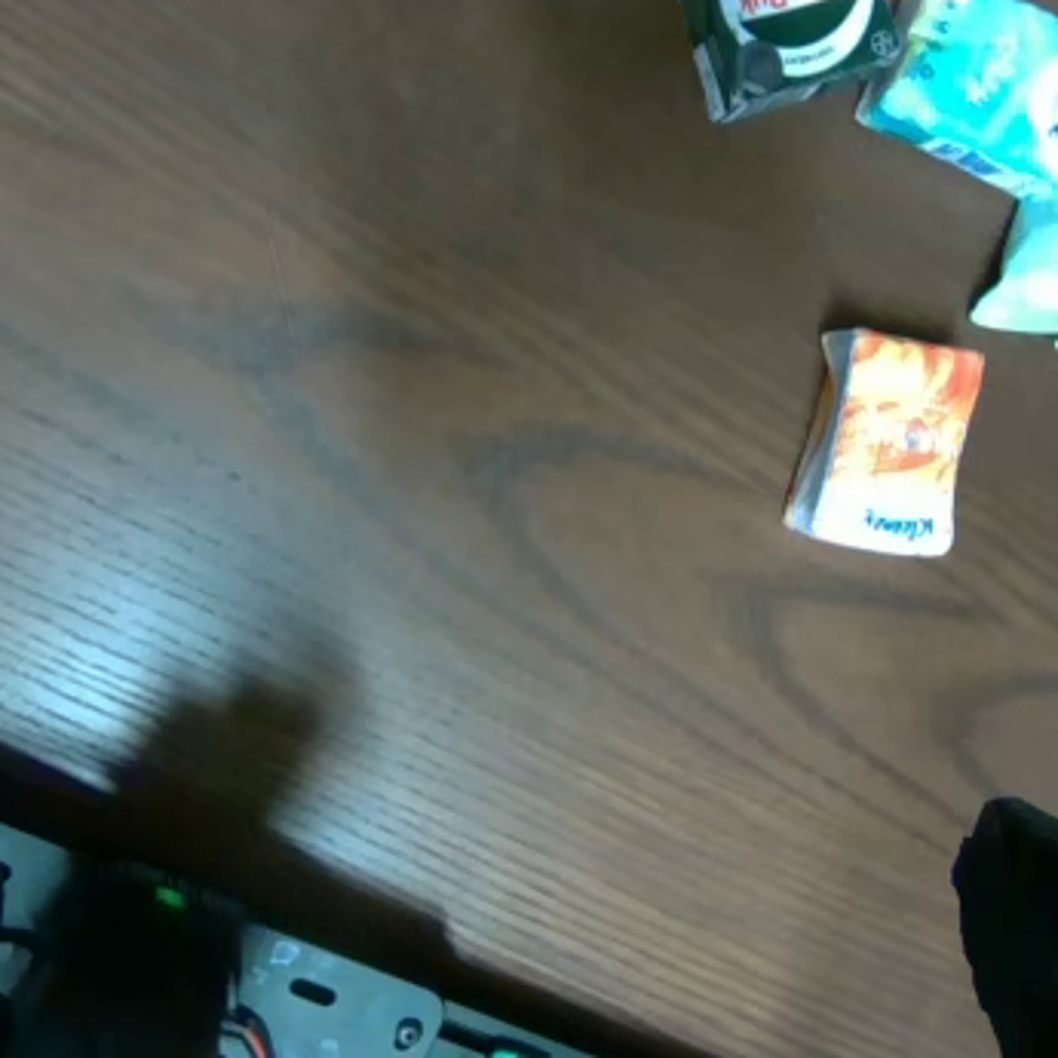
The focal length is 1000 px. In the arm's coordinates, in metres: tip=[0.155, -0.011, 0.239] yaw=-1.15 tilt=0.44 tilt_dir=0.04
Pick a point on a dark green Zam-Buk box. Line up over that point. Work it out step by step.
Dark green Zam-Buk box: at (792, 35)
Where the gripper would land: (341, 566)
Error right in the image ~ 0.146 m
Error up in the image ~ 0.180 m
Image right, in the arm's axes = (cos(yaw), sin(yaw)) = (cos(-1.15), sin(-1.15)) = (0.408, -0.913)
Image up, in the arm's axes = (-sin(yaw), cos(yaw)) = (0.913, 0.408)
Move = error right * image right + error up * image up = 0.146 * (0.408, -0.913) + 0.180 * (0.913, 0.408) = (0.224, -0.060) m
Goal = tip + move = (0.155, -0.011) + (0.224, -0.060) = (0.379, -0.071) m
Length of the move = sqrt(0.224**2 + (-0.060)**2) = 0.232 m
Already lined up (within 0.02 m)? 0.232 >= 0.02, so no
